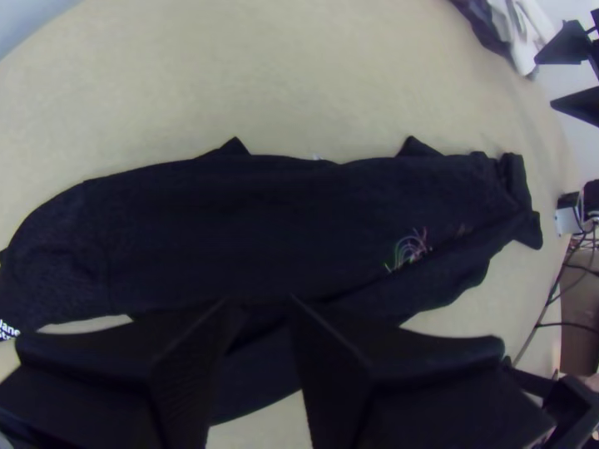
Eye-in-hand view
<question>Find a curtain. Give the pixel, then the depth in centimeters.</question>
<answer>No curtain in view, so I can't say.</answer>
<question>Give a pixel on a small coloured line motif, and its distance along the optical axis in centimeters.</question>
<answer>[409, 249], 24.0 centimeters</answer>
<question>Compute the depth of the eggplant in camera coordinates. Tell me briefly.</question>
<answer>I can't tell, because I don't see any eggplant.</answer>
